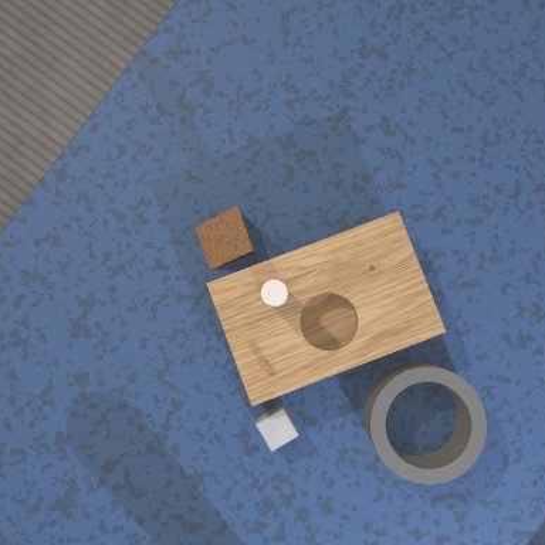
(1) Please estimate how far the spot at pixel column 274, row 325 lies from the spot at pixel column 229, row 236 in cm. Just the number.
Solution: 10.1
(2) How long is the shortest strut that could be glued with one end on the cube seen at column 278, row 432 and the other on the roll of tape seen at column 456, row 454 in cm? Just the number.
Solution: 6.4
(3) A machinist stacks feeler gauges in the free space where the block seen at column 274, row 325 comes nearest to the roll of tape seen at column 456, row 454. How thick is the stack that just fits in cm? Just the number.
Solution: 2.0
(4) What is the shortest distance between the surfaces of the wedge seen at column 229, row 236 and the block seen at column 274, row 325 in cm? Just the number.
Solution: 1.5
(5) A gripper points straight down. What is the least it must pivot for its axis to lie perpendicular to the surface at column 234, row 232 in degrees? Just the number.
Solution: 33
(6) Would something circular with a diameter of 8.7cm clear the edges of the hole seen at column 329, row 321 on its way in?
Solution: no
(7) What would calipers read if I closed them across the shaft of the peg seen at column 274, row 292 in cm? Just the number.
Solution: 2.1
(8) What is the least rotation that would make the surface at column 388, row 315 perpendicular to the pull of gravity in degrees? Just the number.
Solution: 0
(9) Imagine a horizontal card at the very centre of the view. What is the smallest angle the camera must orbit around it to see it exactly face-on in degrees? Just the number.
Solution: 4
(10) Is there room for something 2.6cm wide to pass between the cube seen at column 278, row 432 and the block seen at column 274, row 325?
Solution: no
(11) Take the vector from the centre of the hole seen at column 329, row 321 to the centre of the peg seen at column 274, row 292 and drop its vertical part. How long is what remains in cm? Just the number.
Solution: 5.2
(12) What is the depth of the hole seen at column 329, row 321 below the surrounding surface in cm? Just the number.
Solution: 2.2
